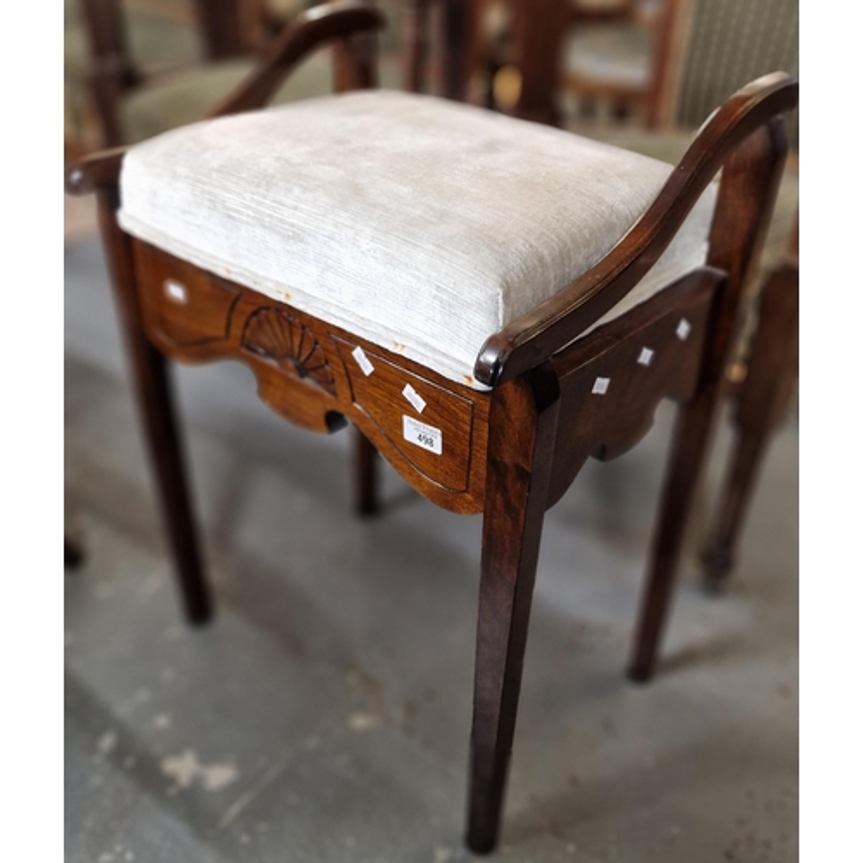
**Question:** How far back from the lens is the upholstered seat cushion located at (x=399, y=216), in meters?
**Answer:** 1.190 meters

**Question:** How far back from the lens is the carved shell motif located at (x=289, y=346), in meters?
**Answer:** 1.335 meters

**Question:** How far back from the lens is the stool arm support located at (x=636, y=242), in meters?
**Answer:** 1.179 meters

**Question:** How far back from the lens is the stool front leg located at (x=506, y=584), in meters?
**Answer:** 1.253 meters

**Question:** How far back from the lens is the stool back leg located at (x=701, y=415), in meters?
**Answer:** 1.488 meters

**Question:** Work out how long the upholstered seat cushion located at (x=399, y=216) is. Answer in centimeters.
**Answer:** 53.2 centimeters

